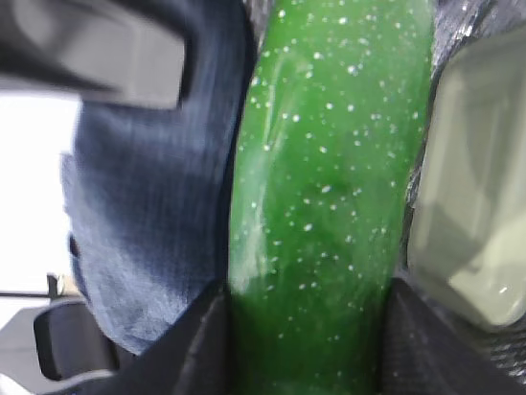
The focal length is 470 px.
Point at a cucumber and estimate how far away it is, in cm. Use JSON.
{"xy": [331, 138], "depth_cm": 9.3}
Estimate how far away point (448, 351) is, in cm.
8.4
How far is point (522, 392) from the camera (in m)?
0.071
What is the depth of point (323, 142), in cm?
9.3
